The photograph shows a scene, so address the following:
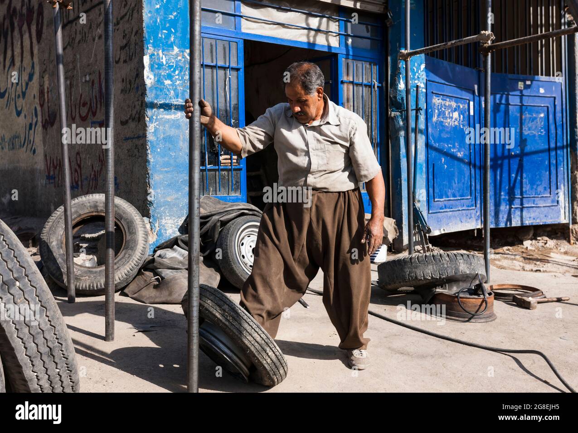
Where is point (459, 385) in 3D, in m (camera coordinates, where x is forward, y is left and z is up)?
(2.91, -0.93, -0.92)

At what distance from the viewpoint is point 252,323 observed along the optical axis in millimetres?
2607

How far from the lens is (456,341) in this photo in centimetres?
365

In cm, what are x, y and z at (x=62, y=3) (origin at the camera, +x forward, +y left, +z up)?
(413, 175, 165)

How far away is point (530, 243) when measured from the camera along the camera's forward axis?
8.88 m

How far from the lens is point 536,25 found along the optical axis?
8832mm

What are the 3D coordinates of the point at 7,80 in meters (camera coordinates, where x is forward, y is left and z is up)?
(9.56, 5.06, 2.43)

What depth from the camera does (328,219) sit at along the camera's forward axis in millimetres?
3075

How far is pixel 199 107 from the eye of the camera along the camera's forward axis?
235 cm

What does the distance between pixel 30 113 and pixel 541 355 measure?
8.11m

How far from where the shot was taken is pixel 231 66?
606cm

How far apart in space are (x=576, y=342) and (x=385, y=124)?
4331 millimetres

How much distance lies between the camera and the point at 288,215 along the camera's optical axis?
10.2 feet

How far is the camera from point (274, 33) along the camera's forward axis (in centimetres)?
641

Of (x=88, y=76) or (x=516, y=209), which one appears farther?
(x=516, y=209)

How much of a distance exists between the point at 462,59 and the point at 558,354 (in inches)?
232

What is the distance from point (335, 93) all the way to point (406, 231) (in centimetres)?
209

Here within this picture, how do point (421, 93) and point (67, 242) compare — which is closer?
point (67, 242)

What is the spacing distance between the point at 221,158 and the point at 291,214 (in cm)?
312

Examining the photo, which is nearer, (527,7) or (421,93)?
(421,93)

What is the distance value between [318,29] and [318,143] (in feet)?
13.8
